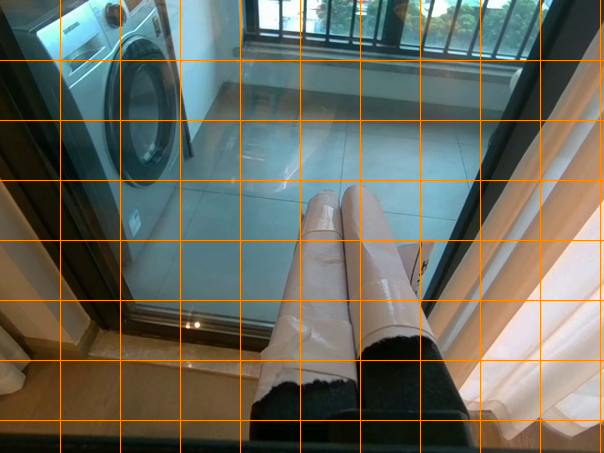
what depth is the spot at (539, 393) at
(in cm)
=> 95.8
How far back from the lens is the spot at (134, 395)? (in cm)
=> 117.5
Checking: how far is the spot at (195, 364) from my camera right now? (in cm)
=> 124.0
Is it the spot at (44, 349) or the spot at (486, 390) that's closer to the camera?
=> spot at (486, 390)
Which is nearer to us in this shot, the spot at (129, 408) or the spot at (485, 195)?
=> spot at (485, 195)
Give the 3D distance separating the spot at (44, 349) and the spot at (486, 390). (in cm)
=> 132.5
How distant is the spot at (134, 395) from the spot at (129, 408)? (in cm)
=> 3.9
